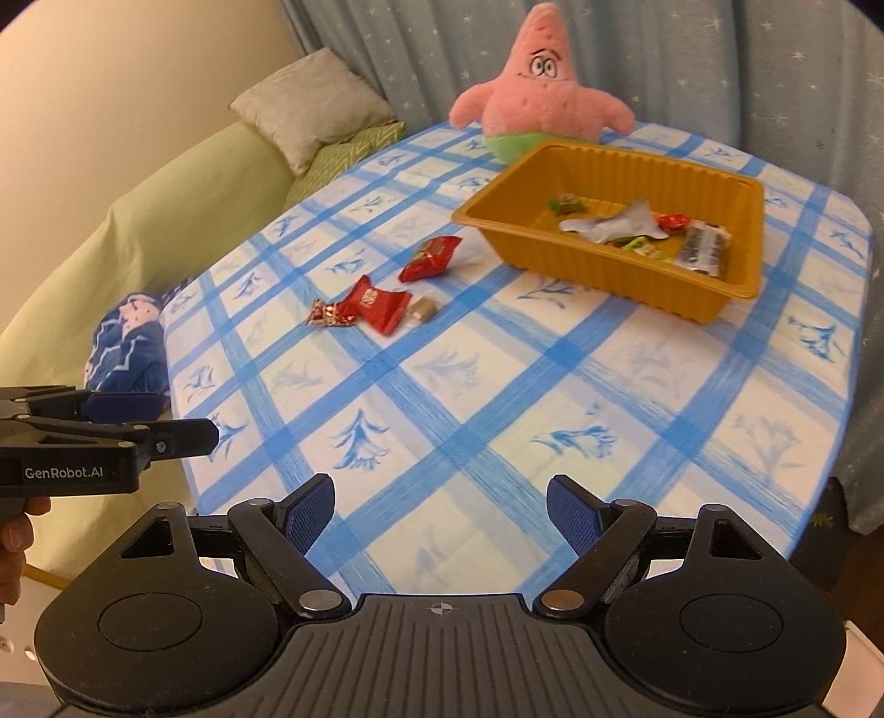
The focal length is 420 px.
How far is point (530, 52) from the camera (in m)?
0.41
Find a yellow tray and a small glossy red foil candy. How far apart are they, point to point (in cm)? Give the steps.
Yellow tray: at (609, 178), depth ≈ 41.4 cm
Small glossy red foil candy: at (431, 260), depth ≈ 39.6 cm
Gap across the image ≈ 23.8 cm
Depth gap = 41.4 − 39.6 = 1.8 cm
Distance = √(gap across the image² + depth gap²) = √(23.8² + 1.8²) = 23.9 cm
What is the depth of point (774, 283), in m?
0.30
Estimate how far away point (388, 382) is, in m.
0.35
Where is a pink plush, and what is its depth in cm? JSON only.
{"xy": [538, 93], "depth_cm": 41.5}
